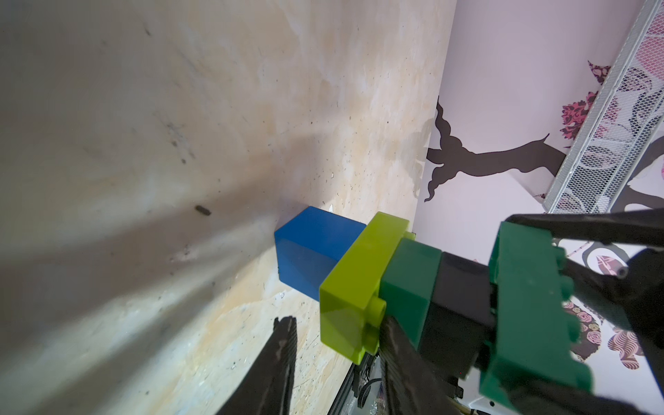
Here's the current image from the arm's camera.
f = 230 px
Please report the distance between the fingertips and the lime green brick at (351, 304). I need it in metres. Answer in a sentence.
Distance from the claw tips to the lime green brick at (351, 304) is estimated at 0.019 metres.
